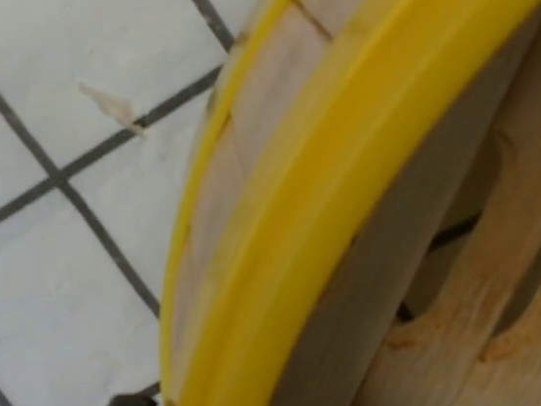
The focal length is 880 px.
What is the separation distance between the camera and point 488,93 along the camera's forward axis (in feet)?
0.41

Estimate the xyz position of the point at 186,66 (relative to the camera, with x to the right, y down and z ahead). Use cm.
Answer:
(-1.4, -2.3, 15.1)

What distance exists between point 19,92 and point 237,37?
0.04 metres

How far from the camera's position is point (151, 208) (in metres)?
0.16

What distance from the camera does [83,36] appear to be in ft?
0.49

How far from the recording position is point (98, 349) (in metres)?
0.17

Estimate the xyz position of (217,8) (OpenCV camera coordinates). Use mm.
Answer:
(-9, -32, 148)

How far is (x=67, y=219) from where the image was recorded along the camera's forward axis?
0.527 ft

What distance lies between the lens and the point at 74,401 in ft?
0.57

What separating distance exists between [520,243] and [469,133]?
0.063 feet

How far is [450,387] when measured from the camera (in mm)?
141

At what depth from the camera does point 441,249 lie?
5.27 inches

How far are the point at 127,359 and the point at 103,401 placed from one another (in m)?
0.01

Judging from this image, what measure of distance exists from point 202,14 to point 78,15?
2.1 cm

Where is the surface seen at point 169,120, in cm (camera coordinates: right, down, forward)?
(-1.8, -1.5, 15.5)

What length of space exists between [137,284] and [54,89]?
4.0 centimetres

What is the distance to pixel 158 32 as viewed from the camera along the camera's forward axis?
14.9cm
